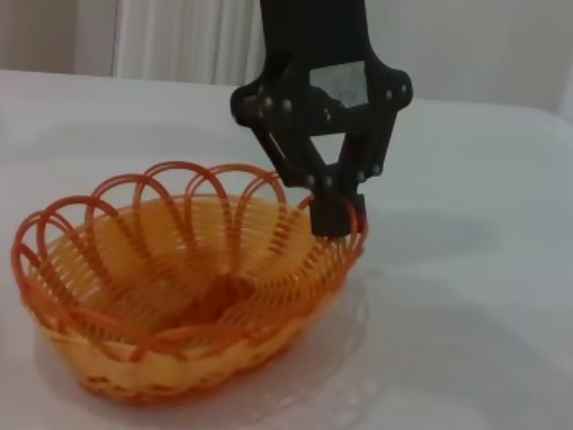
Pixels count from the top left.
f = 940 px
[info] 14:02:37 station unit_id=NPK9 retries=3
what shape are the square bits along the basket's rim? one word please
loops

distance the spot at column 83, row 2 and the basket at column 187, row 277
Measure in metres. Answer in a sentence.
distance from the spot at column 83, row 2 to the basket at column 187, row 277 is roughly 1.608 meters

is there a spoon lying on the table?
no, there's no spoon on the table.

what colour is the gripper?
the gripper is black.

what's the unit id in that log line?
the unit id is NPK9.

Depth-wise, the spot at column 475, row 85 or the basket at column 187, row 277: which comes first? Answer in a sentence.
Of the spot at column 475, row 85 and the basket at column 187, row 277, the one in front from the camera's view is the basket at column 187, row 277.

